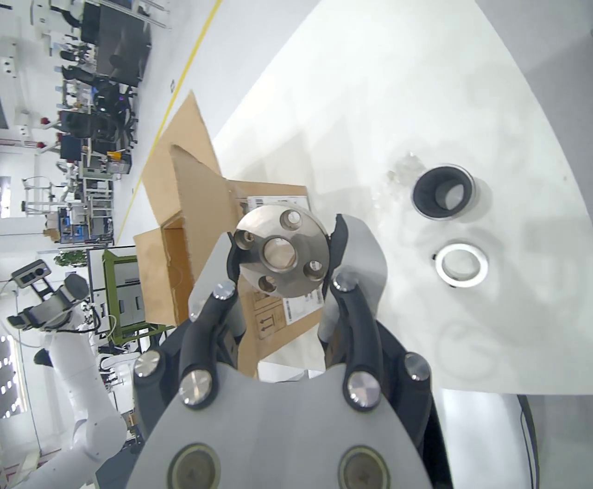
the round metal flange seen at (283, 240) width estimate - 44 mm
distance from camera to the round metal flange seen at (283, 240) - 118 mm
